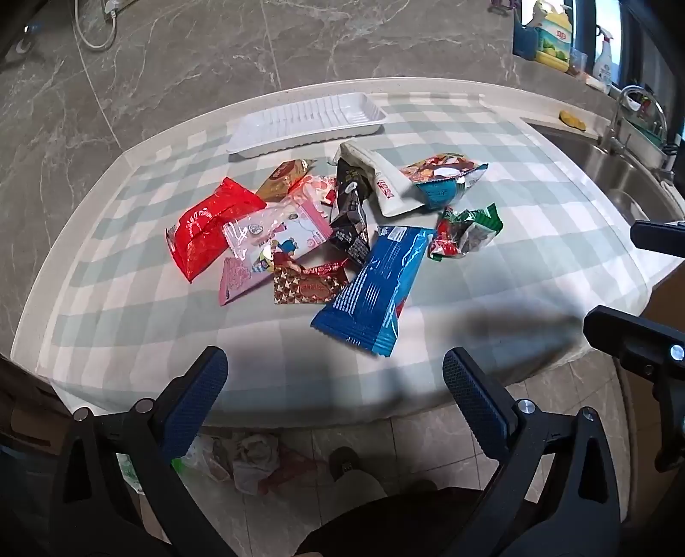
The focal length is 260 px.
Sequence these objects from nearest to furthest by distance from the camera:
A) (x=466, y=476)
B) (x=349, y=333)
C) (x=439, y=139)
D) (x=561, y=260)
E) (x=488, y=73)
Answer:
(x=349, y=333), (x=561, y=260), (x=439, y=139), (x=488, y=73), (x=466, y=476)

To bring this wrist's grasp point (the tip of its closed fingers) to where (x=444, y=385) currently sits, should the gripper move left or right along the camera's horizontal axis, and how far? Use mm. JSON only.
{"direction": "right", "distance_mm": 80}

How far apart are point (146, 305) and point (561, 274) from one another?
0.458 metres

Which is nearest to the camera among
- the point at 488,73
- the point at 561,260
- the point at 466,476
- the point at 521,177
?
the point at 561,260

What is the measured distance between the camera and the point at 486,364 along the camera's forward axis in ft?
0.561

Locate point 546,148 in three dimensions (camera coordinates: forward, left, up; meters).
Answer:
(0.357, -0.423, 0.256)

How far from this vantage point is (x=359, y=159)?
289mm

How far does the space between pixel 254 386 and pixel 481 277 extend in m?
0.217

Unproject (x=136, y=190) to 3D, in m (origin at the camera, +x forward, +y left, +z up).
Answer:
(0.421, 0.417, 0.179)

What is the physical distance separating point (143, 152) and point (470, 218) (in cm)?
74.6

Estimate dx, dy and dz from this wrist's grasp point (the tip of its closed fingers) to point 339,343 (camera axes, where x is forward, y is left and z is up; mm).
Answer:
(69, -4, -17)

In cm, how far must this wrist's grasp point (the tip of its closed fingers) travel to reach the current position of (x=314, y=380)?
7.0

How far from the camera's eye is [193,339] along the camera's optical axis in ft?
0.705

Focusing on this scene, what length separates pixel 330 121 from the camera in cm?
45.8

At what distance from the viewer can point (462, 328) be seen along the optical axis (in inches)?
7.56

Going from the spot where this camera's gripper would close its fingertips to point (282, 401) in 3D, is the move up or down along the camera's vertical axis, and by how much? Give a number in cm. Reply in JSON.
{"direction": "down", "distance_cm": 5.7}

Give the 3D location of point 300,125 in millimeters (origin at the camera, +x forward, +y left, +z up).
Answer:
(460, 68, 296)

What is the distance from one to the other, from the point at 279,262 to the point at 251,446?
93.0 centimetres

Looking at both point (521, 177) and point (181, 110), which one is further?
point (181, 110)

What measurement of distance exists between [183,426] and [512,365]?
21.7cm

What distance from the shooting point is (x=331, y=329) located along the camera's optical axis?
0.618ft

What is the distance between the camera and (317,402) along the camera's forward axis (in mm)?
175

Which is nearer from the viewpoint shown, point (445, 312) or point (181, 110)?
point (445, 312)

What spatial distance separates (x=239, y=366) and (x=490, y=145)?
0.485 m

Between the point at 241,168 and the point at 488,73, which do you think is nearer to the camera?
the point at 241,168

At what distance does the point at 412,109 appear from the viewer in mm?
472

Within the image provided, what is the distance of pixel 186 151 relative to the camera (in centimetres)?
49.4
